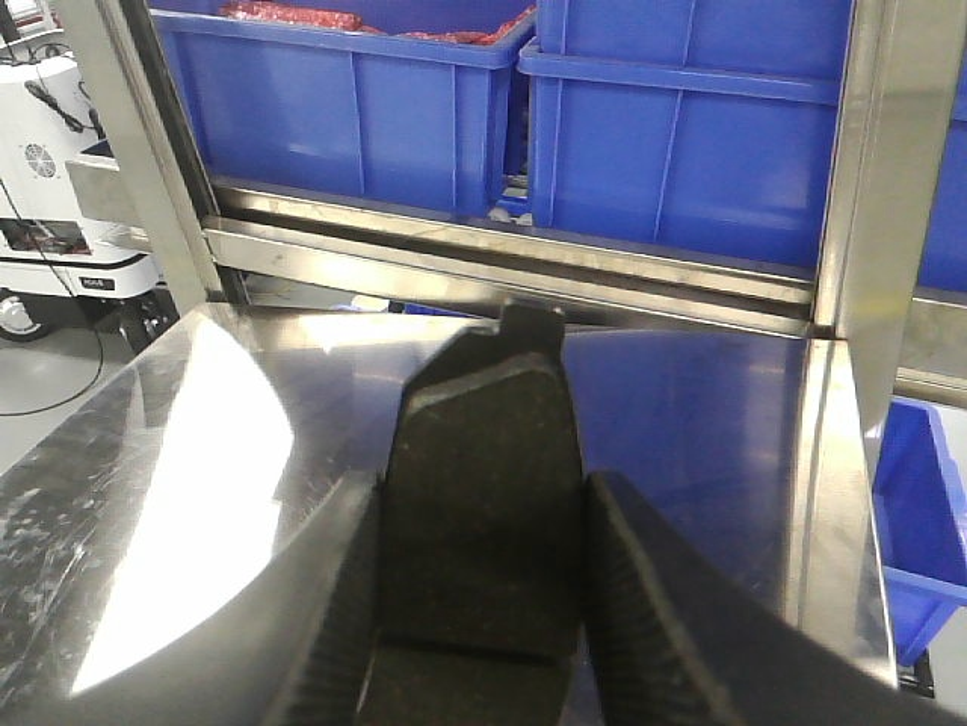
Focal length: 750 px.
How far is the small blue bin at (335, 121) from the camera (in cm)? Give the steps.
Real span ≈ 16.5 cm
Edge pixels: (331, 192), (341, 32)
Apparent span = √((341 - 331)² + (192 - 32)²) = 160 px
Depth = focal length · real span / apparent span = 750 · 16.5 / 160 = 77.3 cm
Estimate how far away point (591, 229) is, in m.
0.72
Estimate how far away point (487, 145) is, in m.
0.71
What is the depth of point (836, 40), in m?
0.57
